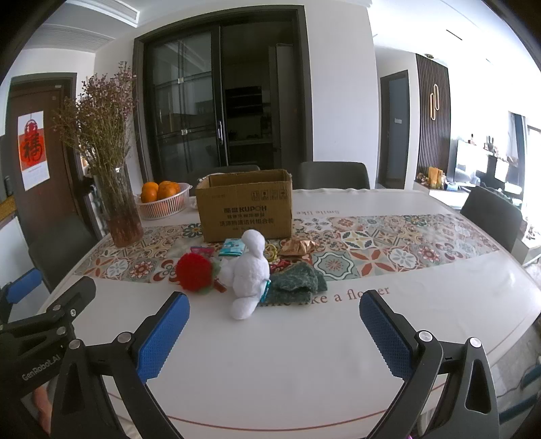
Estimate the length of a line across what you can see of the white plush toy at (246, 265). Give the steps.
Actual span: about 14.6 cm
Edge pixels: (231, 314), (257, 231)
Apparent span = sqrt((257 - 231)^2 + (314 - 231)^2) = 87 px
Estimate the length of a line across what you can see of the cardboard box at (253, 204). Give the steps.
Actual span: about 22.9 cm
Edge pixels: (197, 208), (291, 203)
Apparent span = sqrt((291 - 197)^2 + (208 - 203)^2) = 94 px
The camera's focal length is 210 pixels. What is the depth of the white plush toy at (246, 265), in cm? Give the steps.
Depth = focal length * actual span / apparent span = 210 * 14.6 / 87 = 35.2 cm
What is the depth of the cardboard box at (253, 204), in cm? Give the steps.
Depth = focal length * actual span / apparent span = 210 * 22.9 / 94 = 51.2 cm
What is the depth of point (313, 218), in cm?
64.8
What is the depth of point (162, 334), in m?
0.074
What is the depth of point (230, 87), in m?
2.708
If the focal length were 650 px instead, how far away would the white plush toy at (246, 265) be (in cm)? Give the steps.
Depth = focal length * actual span / apparent span = 650 * 14.6 / 87 = 109.1 cm
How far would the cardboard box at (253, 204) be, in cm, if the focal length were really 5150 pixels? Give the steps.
Depth = focal length * actual span / apparent span = 5150 * 22.9 / 94 = 1254.6 cm
